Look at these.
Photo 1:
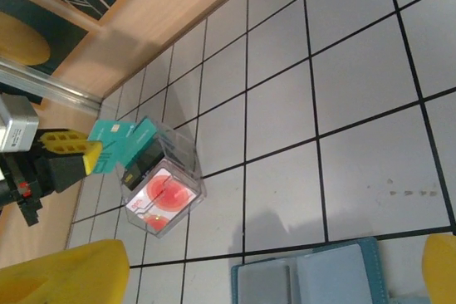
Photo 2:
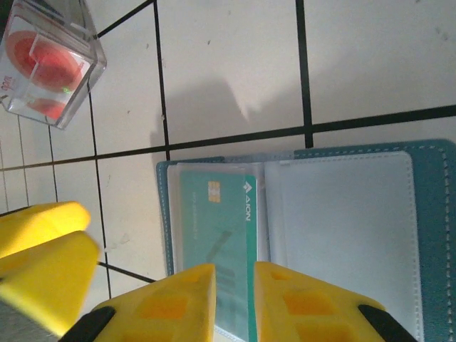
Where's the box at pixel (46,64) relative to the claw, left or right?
Left
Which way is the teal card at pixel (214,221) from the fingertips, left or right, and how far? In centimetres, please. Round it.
Left 1 centimetre
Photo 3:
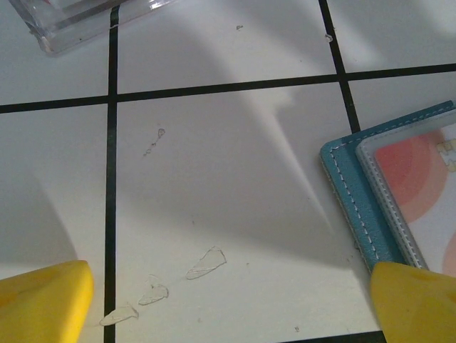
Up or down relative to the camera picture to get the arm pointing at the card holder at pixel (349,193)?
Up
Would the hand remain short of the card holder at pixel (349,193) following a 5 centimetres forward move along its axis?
No
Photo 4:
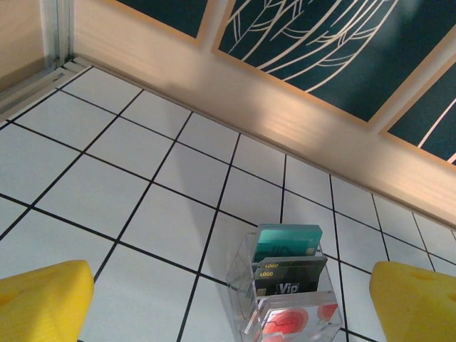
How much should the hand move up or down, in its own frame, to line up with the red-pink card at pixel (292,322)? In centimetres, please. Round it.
Down 19 centimetres
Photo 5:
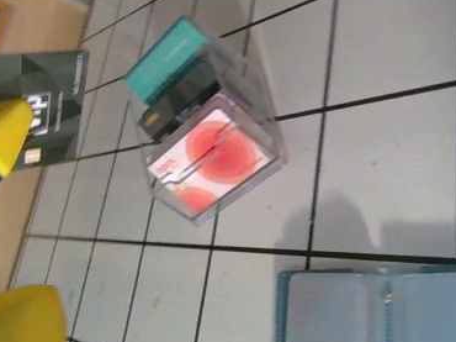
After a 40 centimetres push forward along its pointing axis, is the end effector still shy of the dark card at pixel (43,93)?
No
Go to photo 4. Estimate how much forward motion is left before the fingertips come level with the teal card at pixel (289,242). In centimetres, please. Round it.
18 centimetres
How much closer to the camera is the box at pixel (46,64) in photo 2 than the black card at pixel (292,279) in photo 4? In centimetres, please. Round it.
8 centimetres
